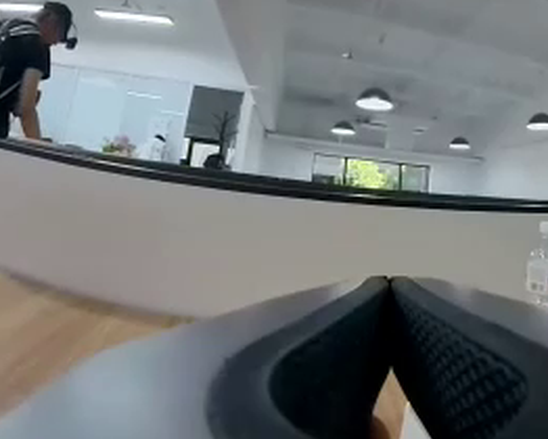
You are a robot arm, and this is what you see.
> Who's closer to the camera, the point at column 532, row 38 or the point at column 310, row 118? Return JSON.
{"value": "point at column 532, row 38"}
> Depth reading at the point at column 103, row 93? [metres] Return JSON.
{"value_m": 4.69}
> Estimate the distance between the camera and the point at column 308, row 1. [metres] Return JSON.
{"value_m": 3.48}
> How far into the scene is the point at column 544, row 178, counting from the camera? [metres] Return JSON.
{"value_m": 4.11}
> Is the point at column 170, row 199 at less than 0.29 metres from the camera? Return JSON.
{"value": false}
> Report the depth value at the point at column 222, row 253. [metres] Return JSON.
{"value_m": 0.61}
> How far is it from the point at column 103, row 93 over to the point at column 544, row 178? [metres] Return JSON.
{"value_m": 7.44}
